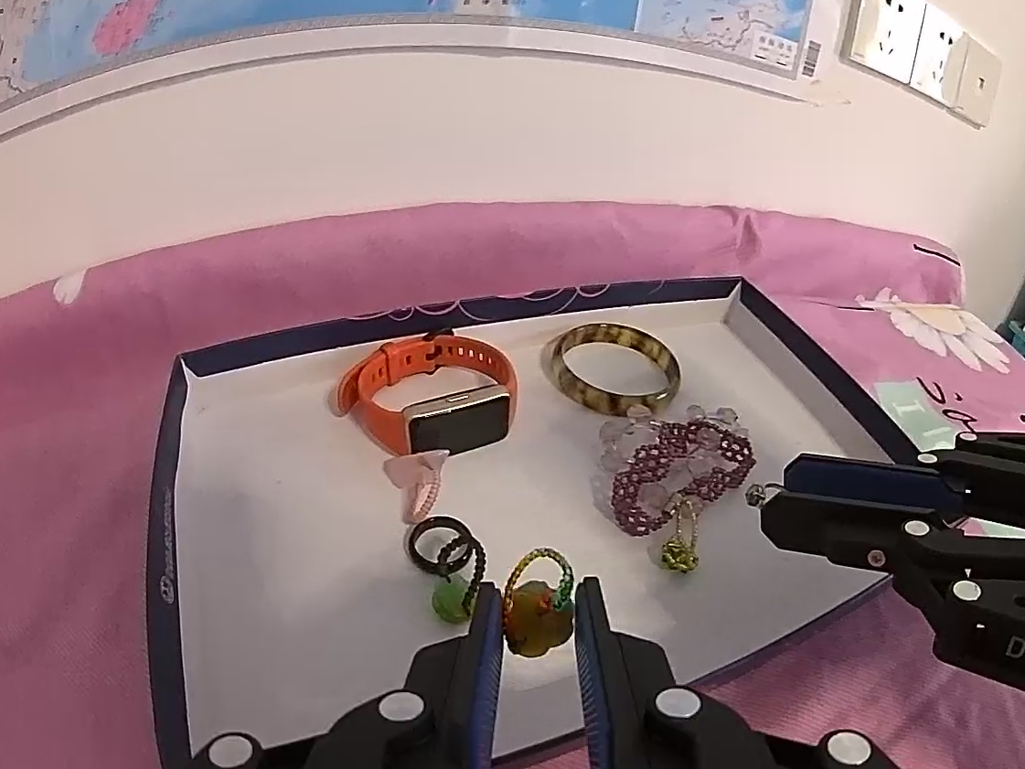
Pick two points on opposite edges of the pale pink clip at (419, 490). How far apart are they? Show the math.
True size ≈ 2.4 cm
Edges: (414, 455), (424, 518)
Apparent size = √((424 - 414)² + (518 - 455)²) = 64 px
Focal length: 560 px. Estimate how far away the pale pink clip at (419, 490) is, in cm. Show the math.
Depth = focal length × true size / apparent size = 560 × 2.4 / 64 = 21.0 cm
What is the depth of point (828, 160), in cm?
36.2
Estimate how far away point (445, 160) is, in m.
0.284
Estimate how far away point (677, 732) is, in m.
0.072
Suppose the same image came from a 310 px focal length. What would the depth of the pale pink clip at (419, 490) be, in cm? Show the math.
Depth = focal length × true size / apparent size = 310 × 2.4 / 64 = 11.6 cm
